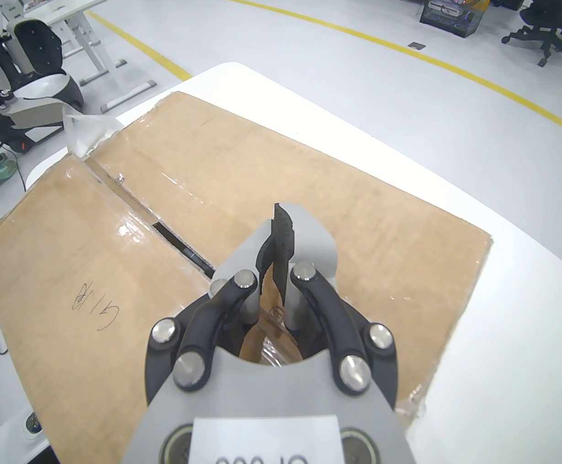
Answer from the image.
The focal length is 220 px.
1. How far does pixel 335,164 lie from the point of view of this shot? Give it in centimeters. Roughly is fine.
16 centimeters or so.
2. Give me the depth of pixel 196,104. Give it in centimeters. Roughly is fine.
Approximately 21 centimeters.
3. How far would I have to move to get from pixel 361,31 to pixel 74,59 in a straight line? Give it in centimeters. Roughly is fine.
roughly 295 centimeters
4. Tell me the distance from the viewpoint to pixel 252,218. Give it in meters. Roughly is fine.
Approximately 0.15 meters.
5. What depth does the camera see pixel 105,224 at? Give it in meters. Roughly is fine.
The camera is 0.15 meters from pixel 105,224.
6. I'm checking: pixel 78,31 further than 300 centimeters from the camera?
No
